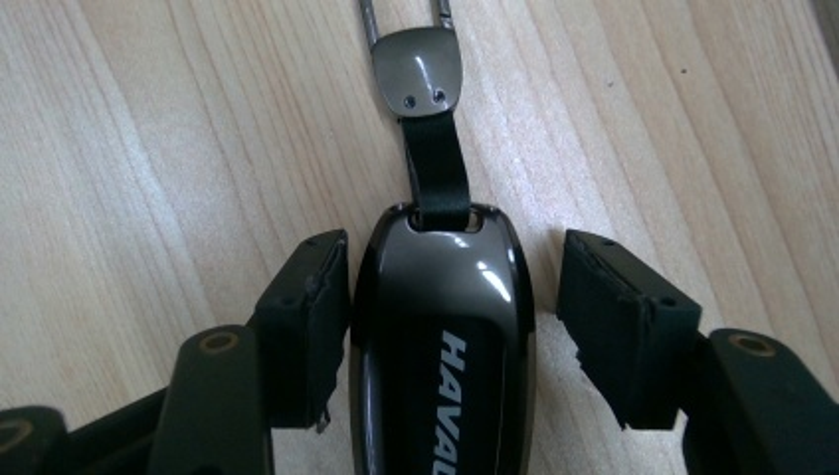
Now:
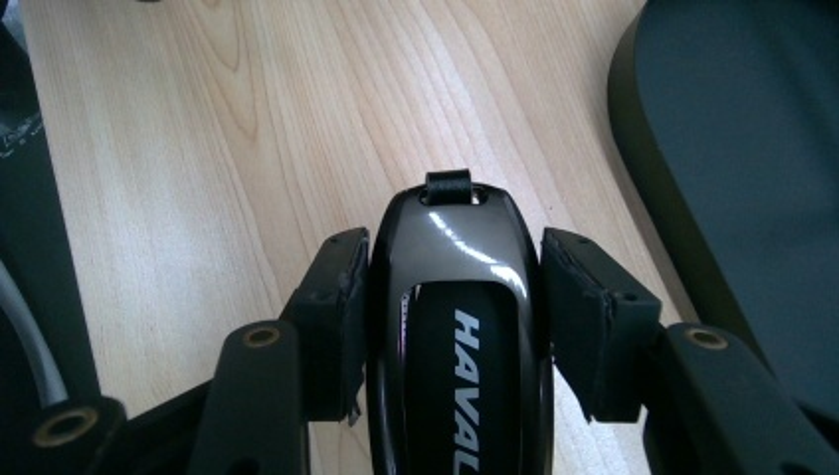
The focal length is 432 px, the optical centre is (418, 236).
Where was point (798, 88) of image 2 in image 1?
out of view
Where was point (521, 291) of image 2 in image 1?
moved
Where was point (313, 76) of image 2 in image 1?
out of view
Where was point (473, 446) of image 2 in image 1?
moved
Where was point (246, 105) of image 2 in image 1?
out of view
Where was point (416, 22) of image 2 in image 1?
out of view
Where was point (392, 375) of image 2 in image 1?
on the gripper
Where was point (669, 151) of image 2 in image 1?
out of view
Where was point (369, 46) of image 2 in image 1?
out of view
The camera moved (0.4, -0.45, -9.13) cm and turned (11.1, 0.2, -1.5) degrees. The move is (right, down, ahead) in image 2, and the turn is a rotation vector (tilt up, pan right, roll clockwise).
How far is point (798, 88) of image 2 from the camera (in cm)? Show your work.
In image 1: out of view, so can't triangulate
Depth: about 21.2 cm
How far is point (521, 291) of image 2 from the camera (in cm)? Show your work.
In image 1: it moved, so can't triangulate
Depth: about 8.6 cm
